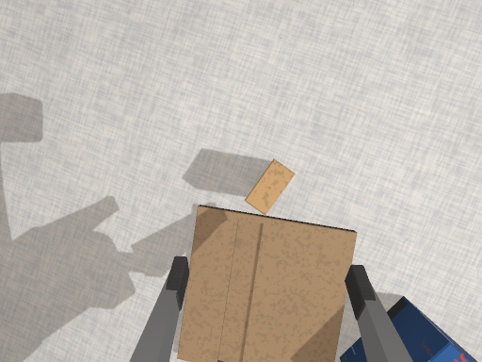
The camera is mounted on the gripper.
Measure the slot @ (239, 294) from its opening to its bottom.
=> 3 millimetres
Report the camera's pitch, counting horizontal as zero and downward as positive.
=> 82°
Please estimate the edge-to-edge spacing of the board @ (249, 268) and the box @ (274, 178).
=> 12 millimetres
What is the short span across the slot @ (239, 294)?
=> 20 millimetres
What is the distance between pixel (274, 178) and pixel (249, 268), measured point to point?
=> 102 millimetres
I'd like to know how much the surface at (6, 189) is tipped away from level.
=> 0°
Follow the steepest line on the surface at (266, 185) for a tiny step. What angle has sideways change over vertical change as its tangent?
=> 90°
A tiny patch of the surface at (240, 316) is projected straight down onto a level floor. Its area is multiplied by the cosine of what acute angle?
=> 0°
